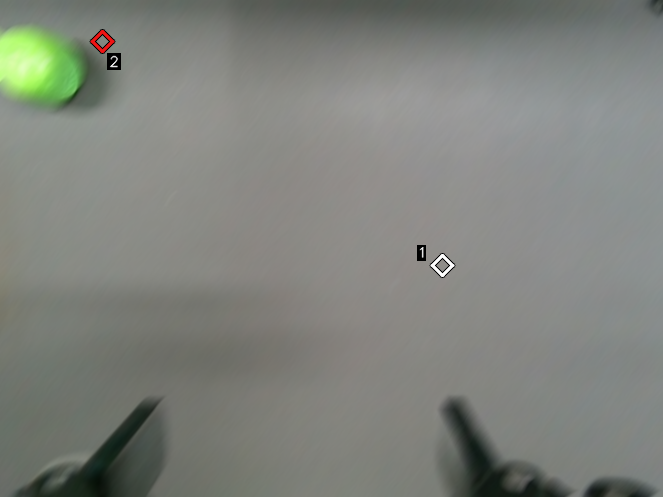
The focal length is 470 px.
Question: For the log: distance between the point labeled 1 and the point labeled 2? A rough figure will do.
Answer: 48 cm

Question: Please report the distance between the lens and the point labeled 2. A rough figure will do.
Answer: 52 cm

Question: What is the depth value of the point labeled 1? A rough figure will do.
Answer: 58 cm

